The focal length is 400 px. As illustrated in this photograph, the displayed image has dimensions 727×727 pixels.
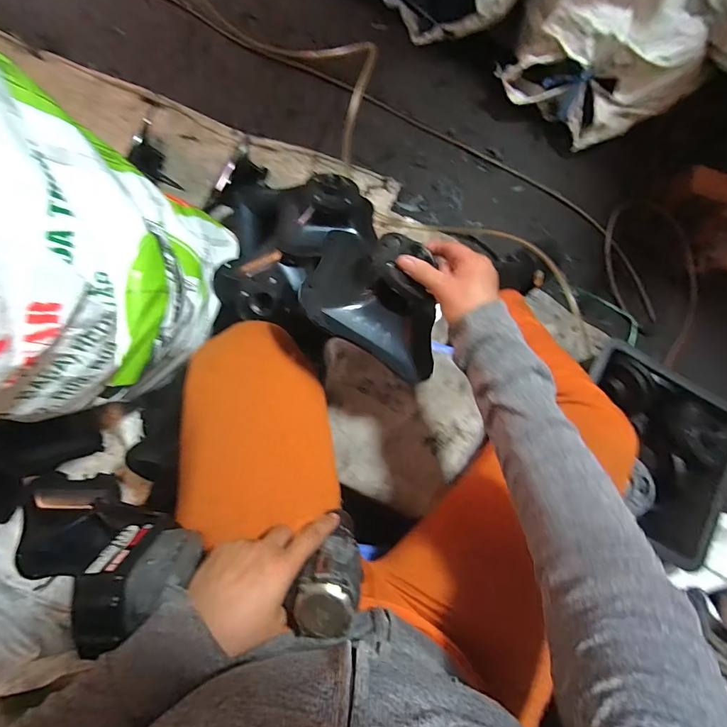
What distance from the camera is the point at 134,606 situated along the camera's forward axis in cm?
34.4

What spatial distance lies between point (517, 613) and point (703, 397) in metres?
0.523

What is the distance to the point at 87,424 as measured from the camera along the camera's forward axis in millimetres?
772

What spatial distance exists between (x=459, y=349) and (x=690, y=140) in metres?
1.084

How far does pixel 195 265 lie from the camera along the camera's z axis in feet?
1.842

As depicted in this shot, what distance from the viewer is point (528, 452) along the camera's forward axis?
14.03 inches

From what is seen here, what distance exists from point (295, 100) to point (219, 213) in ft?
1.065

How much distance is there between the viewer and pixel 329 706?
22.7 cm

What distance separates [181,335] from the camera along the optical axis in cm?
54.9

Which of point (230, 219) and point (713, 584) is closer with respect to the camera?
point (713, 584)

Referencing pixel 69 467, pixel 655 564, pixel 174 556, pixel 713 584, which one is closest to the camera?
pixel 655 564

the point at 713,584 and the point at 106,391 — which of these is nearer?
the point at 106,391

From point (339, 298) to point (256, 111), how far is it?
72.5cm

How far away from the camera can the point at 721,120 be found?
36.97 inches

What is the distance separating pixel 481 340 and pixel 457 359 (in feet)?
0.122

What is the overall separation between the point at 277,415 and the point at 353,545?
0.175m

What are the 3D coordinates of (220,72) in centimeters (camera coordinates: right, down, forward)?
(-33.8, -68.8, 88.2)

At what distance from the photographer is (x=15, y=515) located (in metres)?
0.769

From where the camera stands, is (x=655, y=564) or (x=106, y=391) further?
(x=106, y=391)

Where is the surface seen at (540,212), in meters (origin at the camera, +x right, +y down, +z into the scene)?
(0.408, -0.351, 0.903)

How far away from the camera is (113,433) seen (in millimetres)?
783

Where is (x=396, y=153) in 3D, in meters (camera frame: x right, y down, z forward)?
(0.076, -0.486, 0.884)

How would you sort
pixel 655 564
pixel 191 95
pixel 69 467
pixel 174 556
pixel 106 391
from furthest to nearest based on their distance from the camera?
pixel 191 95, pixel 69 467, pixel 106 391, pixel 174 556, pixel 655 564
